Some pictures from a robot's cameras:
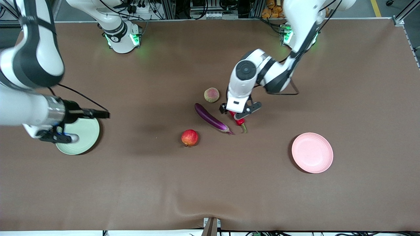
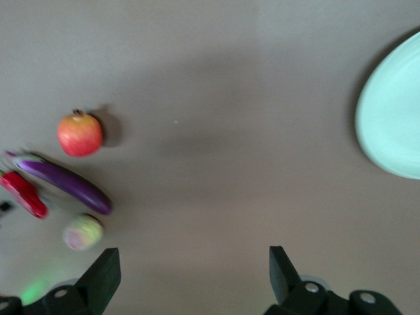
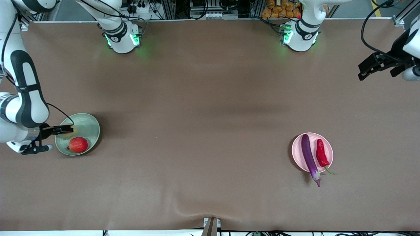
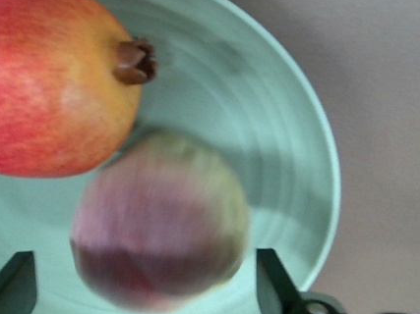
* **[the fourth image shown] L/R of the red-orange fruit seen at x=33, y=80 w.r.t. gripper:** Left
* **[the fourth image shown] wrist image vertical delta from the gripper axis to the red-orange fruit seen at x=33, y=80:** Up: 3.0 inches
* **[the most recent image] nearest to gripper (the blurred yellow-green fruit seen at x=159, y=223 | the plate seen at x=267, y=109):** The blurred yellow-green fruit
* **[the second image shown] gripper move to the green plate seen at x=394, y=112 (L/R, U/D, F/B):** Right: 10.9 inches; up: 4.1 inches; forward: 8.3 inches
